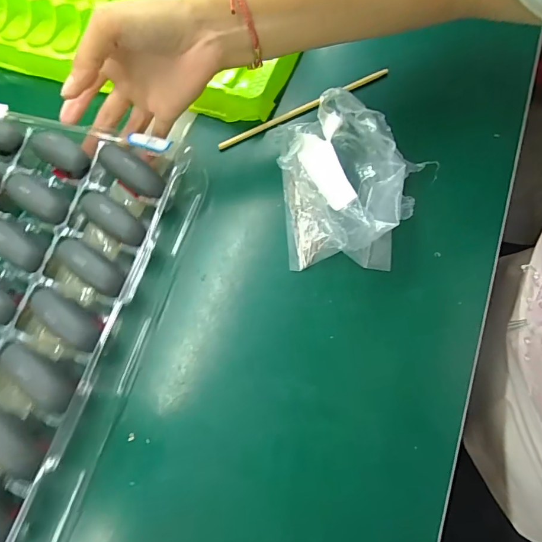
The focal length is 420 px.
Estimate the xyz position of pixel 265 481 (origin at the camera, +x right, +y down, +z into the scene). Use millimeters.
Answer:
(-4, 148, 288)

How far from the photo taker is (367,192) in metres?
0.345

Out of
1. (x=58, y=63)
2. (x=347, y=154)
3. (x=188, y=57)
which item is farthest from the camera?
(x=58, y=63)

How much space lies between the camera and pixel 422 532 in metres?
0.279

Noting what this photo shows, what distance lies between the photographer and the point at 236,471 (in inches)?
11.39

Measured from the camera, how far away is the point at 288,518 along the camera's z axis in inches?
11.15

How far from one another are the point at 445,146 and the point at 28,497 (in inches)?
17.42

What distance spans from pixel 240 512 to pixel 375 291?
191 mm

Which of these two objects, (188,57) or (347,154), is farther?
(347,154)

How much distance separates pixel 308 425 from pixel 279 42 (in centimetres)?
28.6

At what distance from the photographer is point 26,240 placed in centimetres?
32.6

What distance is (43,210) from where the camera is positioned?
335 millimetres

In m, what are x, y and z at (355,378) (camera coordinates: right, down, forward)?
(0.064, 0.081, 0.313)

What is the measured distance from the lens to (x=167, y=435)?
11.77 inches

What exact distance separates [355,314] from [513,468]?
219 millimetres

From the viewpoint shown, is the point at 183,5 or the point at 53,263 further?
the point at 53,263

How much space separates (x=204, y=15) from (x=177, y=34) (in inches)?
0.91

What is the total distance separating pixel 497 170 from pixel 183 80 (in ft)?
0.932

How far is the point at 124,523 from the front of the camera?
278 millimetres

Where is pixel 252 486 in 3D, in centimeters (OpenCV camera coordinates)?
(-1.3, 15.0, 28.7)

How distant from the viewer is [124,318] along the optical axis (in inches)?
13.20

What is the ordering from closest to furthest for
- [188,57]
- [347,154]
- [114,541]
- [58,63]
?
1. [114,541]
2. [188,57]
3. [347,154]
4. [58,63]

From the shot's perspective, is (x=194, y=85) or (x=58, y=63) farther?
(x=58, y=63)
